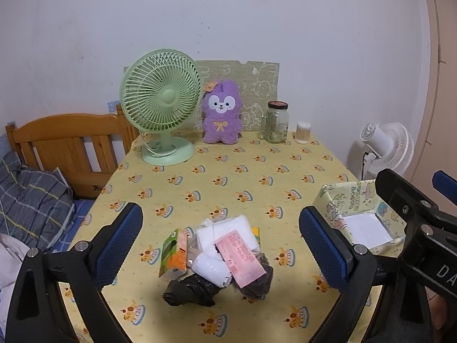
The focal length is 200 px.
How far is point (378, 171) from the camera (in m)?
0.658
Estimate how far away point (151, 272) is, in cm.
26.3
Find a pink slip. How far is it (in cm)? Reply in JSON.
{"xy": [239, 259], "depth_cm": 23.8}
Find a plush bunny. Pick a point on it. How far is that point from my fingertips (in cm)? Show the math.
Where the fingertips would meet: at (219, 200), depth: about 13.1 cm
Plush bunny: at (221, 104), depth: about 65.6 cm
Forward = object depth - fingertip depth = 65.6 - 13.1 = 52.5 cm
Right of the fingertips: about 0.8 cm
Down from the fingertips: about -18.3 cm
Total distance = sqrt(forward^2 + right^2 + down^2) = sqrt(52.5^2 + 0.8^2 + (-18.3)^2) = 55.6 cm
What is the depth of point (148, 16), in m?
0.571
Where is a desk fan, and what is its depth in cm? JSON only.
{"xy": [161, 89], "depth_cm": 42.6}
